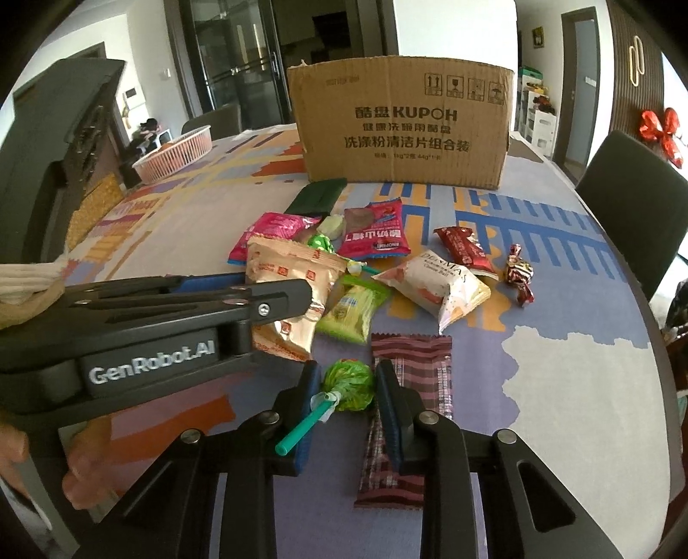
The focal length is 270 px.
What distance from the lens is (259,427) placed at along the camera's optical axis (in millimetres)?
69

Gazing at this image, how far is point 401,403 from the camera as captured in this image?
0.265 ft

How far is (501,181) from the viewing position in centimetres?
27.9

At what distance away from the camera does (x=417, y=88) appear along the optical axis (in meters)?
0.189

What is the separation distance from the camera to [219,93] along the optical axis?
4.430 ft

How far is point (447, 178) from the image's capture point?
0.264 meters

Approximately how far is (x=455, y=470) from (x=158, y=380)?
7.3cm

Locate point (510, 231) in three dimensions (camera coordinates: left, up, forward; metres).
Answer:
(-0.152, 0.060, 0.209)

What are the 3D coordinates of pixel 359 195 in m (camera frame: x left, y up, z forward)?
(-0.012, 0.110, 0.274)

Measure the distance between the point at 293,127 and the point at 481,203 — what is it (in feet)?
1.891

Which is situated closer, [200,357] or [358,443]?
[200,357]

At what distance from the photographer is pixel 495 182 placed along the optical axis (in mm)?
251

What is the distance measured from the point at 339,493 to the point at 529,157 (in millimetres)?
543

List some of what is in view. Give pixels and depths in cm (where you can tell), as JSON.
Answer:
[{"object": "white Denmark packet", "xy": [434, 287], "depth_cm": 14.2}, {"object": "brown striped bar", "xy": [414, 383]}, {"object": "green-wrapped lollipop", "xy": [348, 385], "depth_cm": 11.1}, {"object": "green packet", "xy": [352, 309], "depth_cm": 15.5}, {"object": "cardboard box", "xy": [404, 125], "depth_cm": 22.5}, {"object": "dark chair", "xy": [632, 210]}]

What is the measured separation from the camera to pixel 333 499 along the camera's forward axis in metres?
0.097

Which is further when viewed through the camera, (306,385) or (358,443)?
(358,443)

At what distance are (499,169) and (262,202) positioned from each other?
277 millimetres

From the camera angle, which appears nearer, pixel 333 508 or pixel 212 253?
pixel 333 508
